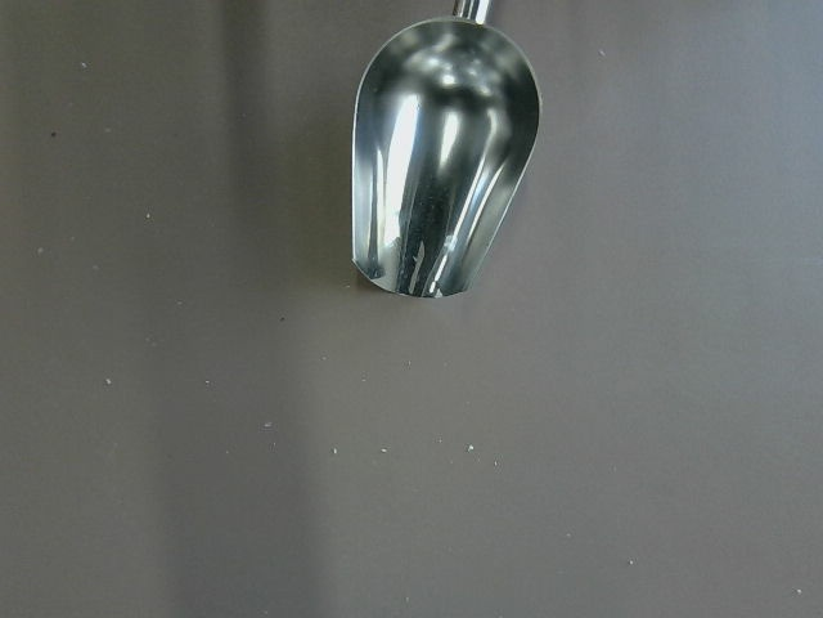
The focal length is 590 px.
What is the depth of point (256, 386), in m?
0.35
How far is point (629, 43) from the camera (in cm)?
34.9
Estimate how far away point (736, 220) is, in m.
0.36
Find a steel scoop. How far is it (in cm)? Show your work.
Position in the image: (444, 156)
Endpoints: (352, 145), (532, 151)
Size in pixels = √((532 - 352)² + (151 - 145)²) = 180 px
Actual size ≈ 9.5 cm
Distance = focal length · actual size / size in pixels = 590 · 9.5 / 180 = 31.1 cm
